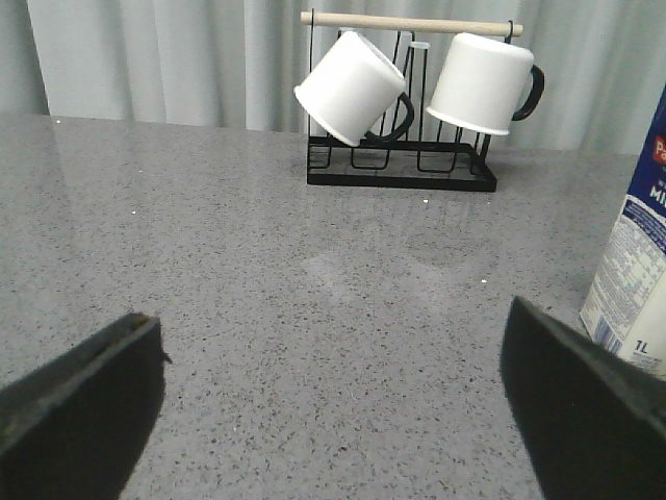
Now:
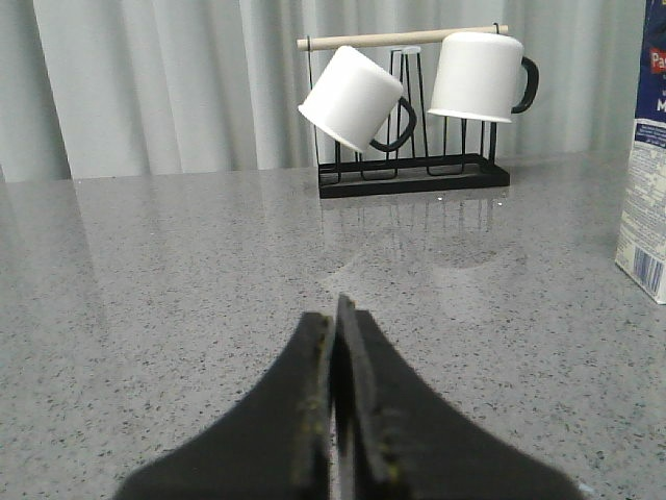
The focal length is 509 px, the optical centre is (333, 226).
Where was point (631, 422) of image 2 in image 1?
out of view
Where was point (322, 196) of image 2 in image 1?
[309, 180]
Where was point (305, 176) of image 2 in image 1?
[294, 148]
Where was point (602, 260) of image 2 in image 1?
[567, 311]
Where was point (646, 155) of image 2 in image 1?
[630, 233]
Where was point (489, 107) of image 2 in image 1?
[488, 119]
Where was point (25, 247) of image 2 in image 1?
[1, 214]
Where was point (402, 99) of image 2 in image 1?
[402, 95]
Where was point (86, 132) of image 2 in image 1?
[66, 69]
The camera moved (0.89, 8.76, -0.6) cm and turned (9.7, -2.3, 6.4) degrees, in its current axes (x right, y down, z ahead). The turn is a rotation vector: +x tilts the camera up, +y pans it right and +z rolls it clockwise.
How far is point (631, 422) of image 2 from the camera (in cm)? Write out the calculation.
In image 1: out of view, so can't triangulate
Depth ≈ 23.1 cm
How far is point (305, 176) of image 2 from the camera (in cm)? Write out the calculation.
In image 1: (294, 148)
Lens distortion: small
With the camera's turn undone = (294, 148) rotated by (-9.7, 2.3, -6.4) degrees = (311, 238)
Disparity in y = 238 - 176 = 62 px
Pixels from centre = 238 - 226 = 12 px
Depth = (focal length × move down - pixels from centre × move ahead) / disparity = (509 × 8.76 - 12 × (-0.6)) / 62 = (4458.84 - (-7.2)) / 62 = 4466.04 / 62 = 72.0 cm
